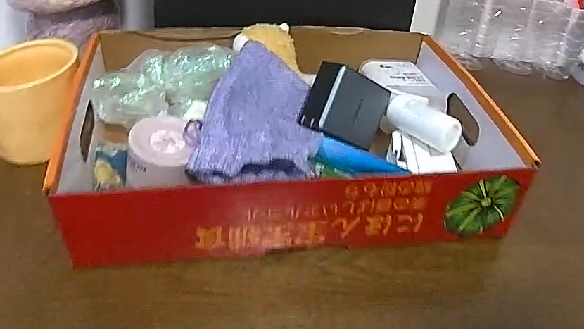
Input: Pulling the yellow ceramic mug to centre it in the picture: is the trailing edge its left or right side?
A. right B. left
Output: B.
Input: If the white plastic bottle at <421, 117> were pulled directly toward the yellow ceramic mug, would it move to the right or left in the image?
A. right B. left
Output: B.
